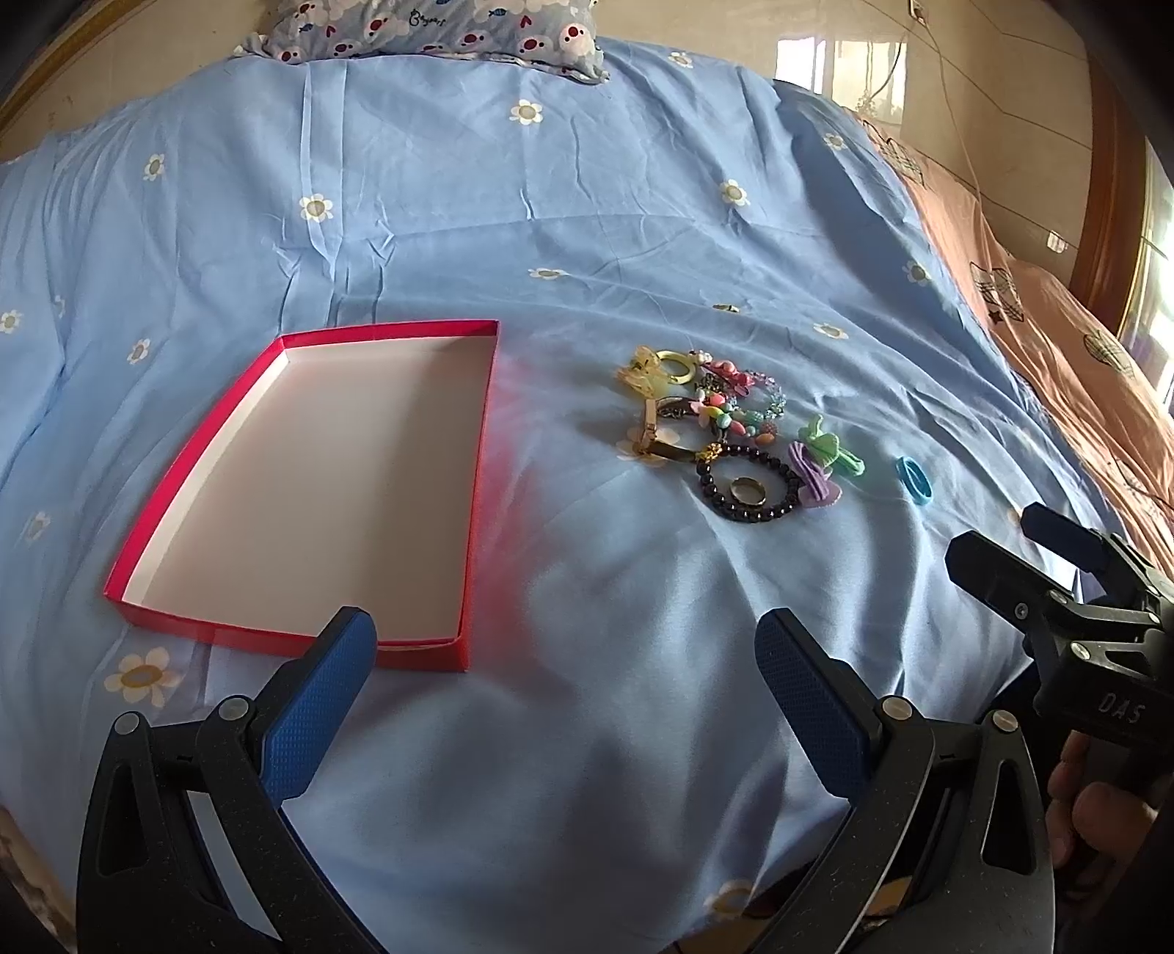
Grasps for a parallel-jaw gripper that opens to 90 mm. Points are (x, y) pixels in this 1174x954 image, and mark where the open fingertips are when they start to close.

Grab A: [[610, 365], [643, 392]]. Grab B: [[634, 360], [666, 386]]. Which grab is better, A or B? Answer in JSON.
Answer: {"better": "B", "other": "slips"}

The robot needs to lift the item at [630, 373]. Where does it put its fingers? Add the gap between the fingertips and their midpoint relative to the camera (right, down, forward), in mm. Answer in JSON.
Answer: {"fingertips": [[616, 355], [670, 396]], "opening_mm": 67, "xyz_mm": [55, -80, 323]}

